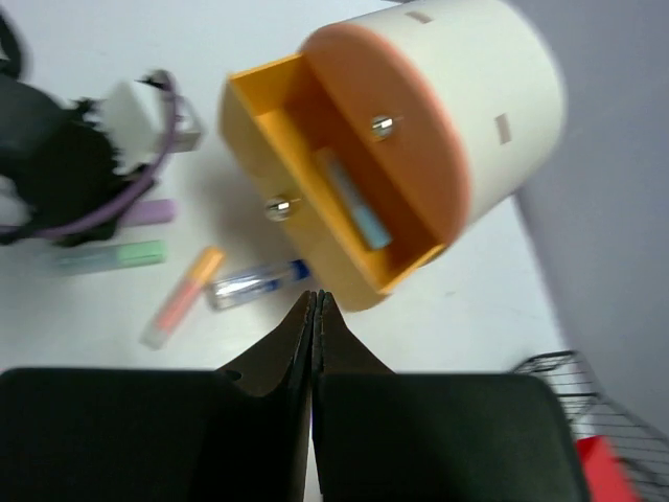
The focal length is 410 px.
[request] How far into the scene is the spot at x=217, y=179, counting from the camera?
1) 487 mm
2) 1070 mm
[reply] 1) 487 mm
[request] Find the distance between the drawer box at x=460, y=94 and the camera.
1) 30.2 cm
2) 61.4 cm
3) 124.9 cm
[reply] 1) 30.2 cm
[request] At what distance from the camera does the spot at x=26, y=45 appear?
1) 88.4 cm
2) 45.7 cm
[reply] 2) 45.7 cm
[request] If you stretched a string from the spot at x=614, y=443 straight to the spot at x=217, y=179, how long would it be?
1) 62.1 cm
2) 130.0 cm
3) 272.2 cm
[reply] 1) 62.1 cm
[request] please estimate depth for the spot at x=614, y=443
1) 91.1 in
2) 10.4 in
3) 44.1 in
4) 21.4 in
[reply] 4) 21.4 in
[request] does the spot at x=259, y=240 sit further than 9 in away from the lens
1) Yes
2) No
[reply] 1) Yes
